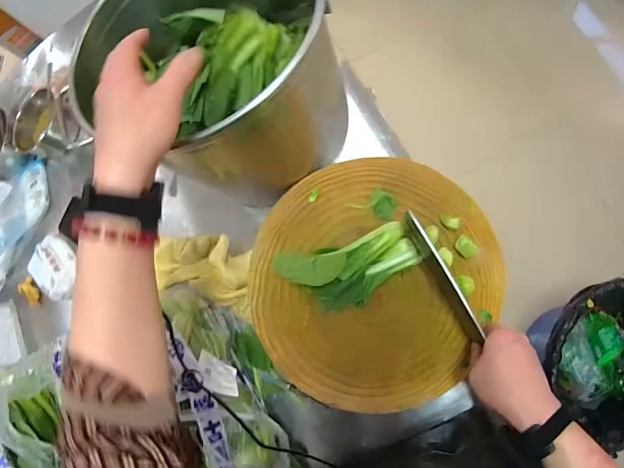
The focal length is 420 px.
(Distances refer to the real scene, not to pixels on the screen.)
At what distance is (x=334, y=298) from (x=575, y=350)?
889mm

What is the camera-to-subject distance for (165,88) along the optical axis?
290 millimetres

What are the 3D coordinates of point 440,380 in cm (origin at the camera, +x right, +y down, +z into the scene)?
(17.1, 19.1, 50.9)

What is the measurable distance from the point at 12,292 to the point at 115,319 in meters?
0.716

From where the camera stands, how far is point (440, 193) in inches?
21.73

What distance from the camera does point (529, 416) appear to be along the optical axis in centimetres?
33.8

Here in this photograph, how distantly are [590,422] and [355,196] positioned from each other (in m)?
0.873

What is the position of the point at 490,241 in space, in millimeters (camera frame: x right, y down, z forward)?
(237, 8, 519)

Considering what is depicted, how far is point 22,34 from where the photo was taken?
1.397 metres

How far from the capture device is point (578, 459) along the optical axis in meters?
0.281

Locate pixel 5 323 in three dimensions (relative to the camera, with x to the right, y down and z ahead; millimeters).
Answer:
(-623, 174, 664)

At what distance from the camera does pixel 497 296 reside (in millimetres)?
514

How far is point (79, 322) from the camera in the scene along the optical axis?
0.881ft

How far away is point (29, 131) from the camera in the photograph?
775 mm

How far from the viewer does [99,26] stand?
0.441 metres
